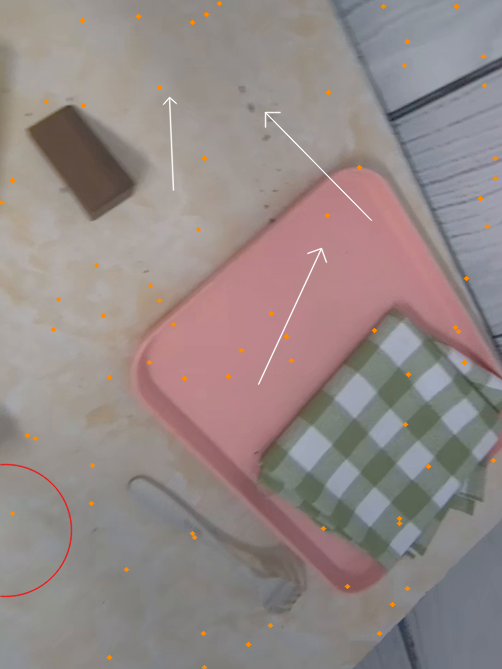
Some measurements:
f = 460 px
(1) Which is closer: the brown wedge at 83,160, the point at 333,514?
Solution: the brown wedge at 83,160
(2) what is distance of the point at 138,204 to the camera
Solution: roughly 10.5 inches
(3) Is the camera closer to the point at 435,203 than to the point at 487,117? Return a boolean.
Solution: false
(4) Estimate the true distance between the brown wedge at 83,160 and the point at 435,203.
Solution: roughly 10.9 inches
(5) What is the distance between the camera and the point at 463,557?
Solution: roughly 22.5 inches
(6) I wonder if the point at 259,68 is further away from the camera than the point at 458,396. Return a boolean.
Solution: false
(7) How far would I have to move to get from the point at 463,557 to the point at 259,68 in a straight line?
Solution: roughly 20.4 inches
